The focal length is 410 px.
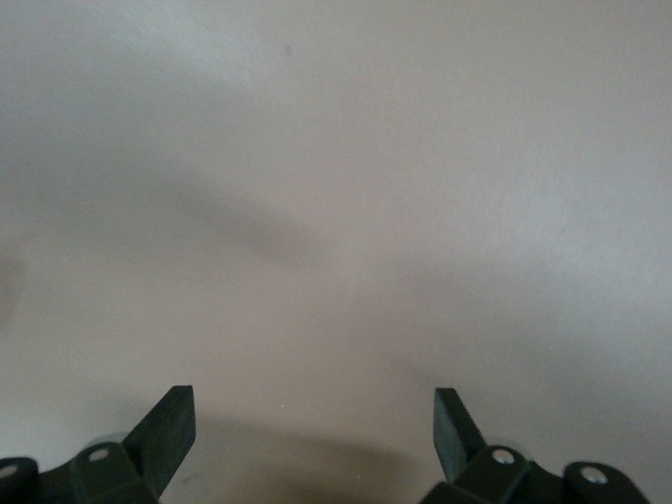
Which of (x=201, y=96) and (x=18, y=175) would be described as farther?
(x=18, y=175)

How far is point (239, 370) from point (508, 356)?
8.83 inches

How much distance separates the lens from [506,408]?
0.342 metres

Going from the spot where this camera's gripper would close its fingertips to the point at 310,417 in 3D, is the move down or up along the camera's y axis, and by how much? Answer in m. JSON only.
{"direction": "down", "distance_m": 0.078}

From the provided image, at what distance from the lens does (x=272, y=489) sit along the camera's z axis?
1.220 ft

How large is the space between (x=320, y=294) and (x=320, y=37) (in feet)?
0.623

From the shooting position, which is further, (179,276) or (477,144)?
(179,276)

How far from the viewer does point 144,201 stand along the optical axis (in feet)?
1.045

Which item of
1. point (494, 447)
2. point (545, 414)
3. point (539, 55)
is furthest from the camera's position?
point (545, 414)

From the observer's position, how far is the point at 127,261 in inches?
13.00

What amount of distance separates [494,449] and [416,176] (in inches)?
8.83

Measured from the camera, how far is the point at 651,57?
27.6cm

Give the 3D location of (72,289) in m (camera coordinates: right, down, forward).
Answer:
(-0.223, 0.027, 0.338)

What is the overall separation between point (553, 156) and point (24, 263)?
42.7cm

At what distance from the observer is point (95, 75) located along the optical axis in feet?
0.982

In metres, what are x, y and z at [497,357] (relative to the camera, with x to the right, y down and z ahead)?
(0.129, 0.083, 0.332)

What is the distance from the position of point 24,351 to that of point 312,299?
0.260m

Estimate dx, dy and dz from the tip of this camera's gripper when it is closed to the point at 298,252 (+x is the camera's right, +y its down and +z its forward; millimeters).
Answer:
(-22, -65, 156)

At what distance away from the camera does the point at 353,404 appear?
0.348m

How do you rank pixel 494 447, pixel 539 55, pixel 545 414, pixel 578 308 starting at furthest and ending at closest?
pixel 545 414, pixel 578 308, pixel 539 55, pixel 494 447

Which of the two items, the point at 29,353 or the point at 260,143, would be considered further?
the point at 29,353

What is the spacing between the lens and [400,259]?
0.318 m

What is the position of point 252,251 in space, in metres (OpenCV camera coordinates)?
(-0.069, -0.004, 0.322)

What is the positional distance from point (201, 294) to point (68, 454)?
0.209 m

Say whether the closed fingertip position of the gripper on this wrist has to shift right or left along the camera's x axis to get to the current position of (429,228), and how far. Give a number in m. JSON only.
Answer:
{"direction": "right", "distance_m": 0.080}

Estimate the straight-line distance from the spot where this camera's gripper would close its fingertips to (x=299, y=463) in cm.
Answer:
23.7

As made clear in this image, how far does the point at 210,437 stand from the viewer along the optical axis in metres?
0.363
